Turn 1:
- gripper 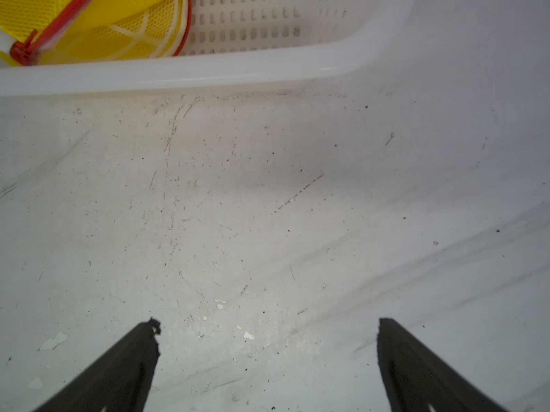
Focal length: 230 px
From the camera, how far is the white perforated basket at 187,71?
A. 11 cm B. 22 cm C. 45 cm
A.
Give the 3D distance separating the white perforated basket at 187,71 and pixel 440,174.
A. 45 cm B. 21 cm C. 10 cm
B.
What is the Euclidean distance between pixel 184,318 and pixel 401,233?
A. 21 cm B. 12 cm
A.
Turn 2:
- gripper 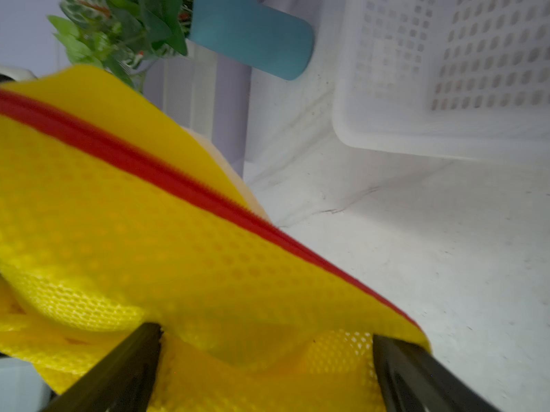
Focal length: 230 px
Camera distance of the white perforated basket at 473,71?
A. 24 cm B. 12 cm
A.
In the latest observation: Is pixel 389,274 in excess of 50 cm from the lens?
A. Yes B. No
B.
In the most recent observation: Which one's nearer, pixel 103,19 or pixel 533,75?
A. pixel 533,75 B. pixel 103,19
A.
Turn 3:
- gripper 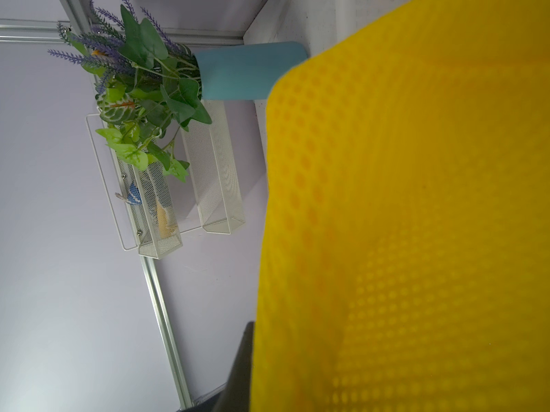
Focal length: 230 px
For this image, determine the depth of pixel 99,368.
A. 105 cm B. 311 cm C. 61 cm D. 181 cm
C.
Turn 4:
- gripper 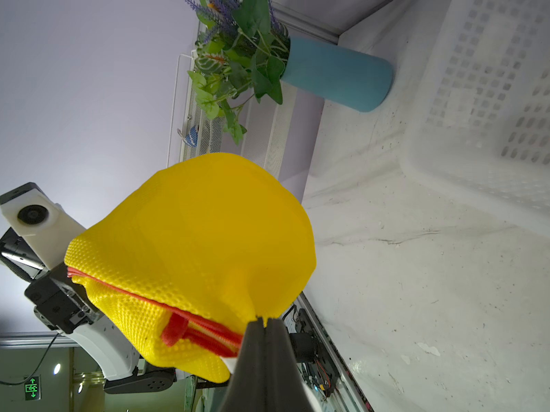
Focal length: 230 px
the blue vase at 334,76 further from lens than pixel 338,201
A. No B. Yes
A.
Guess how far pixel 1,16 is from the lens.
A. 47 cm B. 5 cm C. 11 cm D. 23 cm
A.
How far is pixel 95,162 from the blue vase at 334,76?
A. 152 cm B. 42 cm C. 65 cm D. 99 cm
C.
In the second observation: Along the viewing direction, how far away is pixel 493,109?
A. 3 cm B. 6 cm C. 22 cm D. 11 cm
C.
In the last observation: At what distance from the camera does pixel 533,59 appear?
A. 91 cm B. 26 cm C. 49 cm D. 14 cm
B.
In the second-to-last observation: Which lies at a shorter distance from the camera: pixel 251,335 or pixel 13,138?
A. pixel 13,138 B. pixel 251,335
B.
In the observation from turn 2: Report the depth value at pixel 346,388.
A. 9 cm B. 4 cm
A.
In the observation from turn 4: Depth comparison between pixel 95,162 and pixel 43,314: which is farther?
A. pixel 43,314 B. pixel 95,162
B.
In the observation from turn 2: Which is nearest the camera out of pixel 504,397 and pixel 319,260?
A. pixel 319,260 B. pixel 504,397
A.
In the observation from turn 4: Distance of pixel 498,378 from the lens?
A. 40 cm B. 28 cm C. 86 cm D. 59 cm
B.
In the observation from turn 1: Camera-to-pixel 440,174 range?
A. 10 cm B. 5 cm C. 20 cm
C.
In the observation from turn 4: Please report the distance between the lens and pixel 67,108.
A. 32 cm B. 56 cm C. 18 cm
B.
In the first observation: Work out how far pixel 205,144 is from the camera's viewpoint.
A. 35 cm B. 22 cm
B.
